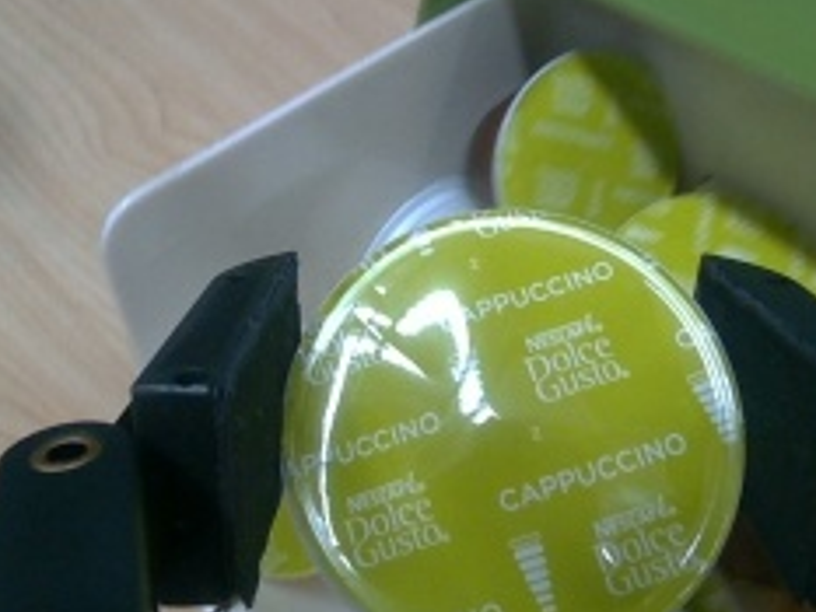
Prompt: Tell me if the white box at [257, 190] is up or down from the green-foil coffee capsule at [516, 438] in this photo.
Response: up

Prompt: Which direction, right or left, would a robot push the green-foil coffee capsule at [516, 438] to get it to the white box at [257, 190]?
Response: left

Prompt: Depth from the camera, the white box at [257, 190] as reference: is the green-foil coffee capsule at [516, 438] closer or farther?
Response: closer

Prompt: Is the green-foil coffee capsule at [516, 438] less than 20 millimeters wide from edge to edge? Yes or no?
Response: no

